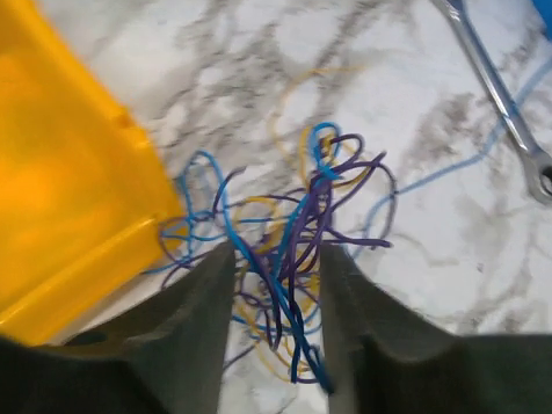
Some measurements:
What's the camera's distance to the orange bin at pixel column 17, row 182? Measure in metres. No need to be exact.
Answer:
0.27 m
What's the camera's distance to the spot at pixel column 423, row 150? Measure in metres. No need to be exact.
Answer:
0.36 m
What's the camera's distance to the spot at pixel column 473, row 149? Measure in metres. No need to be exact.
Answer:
0.37 m
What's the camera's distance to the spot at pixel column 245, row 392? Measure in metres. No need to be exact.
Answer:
0.27 m
